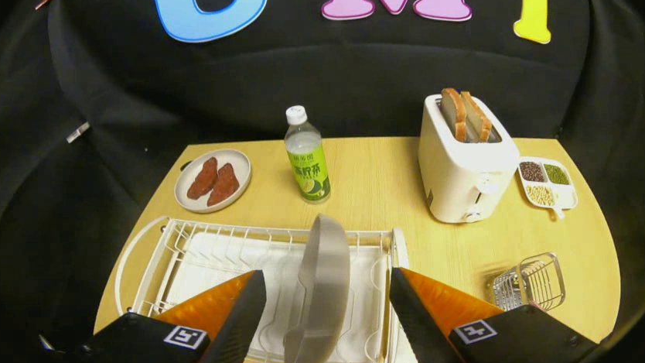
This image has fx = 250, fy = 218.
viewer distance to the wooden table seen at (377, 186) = 19.4 in
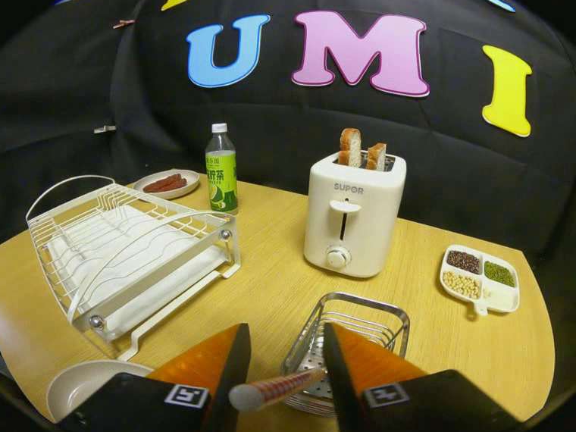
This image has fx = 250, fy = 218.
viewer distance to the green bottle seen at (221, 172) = 17.5 in
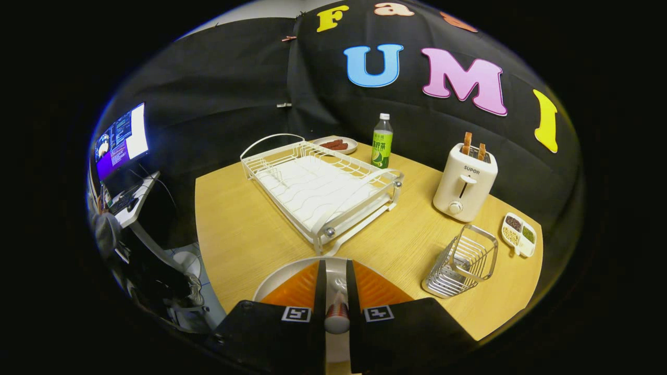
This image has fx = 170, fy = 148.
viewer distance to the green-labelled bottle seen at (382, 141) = 17.9 in
